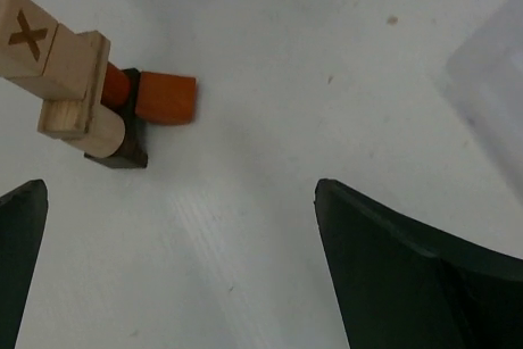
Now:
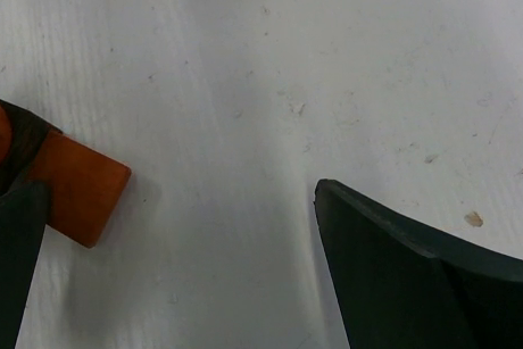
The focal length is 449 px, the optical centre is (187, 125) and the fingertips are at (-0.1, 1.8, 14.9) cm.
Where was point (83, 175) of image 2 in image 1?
[168, 91]
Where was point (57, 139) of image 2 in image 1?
[148, 75]
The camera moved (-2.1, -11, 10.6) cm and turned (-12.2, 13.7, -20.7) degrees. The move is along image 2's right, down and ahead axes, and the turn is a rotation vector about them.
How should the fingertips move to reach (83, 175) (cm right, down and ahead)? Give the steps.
Same point in image 1: (168, 91)
Lens distortion: small
With the camera's turn undone = (168, 91) rotated by (12.2, -13.7, 20.7) degrees = (89, -35)
Parallax in y = -35 - 175 = -210 px
Pixels from centre = -35 - 125 = -160 px
Depth = (focal length * move down - pixels from centre * move ahead) / parallax = (449 * (-11) - (-160) * 10.6) / (-210) = (-4939 - (-1696)) / (-210) = -3243 / (-210) = 15.4 cm
Right of the camera = (x - centre x) * depth / focal length = (83 - 187) * 15.4 / 449 = -3.6 cm
Down from the camera = (y - centre y) * depth / focal length = (175 - 125) * 15.4 / 449 = 1.7 cm
Offset = (right, down, depth) - fingertips = (-3.6, 1.7, 15.4) - (-0.1, 1.8, 14.9) = (-3.5, -0.1, 0.5) cm
Between the fingers? maybe
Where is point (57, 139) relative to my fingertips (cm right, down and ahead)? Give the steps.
Same point in image 1: (148, 75)
Lens distortion: small
With the camera's turn undone = (148, 75) rotated by (12.2, -13.7, 20.7) degrees = (74, -61)
Parallax in y = -61 - 139 = -200 px
Pixels from centre = -61 - 125 = -186 px
Depth = (focal length * move down - pixels from centre * move ahead) / parallax = (449 * (-11) - (-186) * 10.6) / (-200) = (-4939 - (-1971.6)) / (-200) = -2967.4 / (-200) = 14.8 cm
Right of the camera = (x - centre x) * depth / focal length = (57 - 187) * 14.8 / 449 = -4.3 cm
Down from the camera = (y - centre y) * depth / focal length = (139 - 125) * 14.8 / 449 = 0.5 cm
Offset = (right, down, depth) - fingertips = (-4.3, 0.5, 14.8) - (-0.1, 1.8, 14.9) = (-4.2, -1.3, -0.1) cm
Between the fingers? maybe
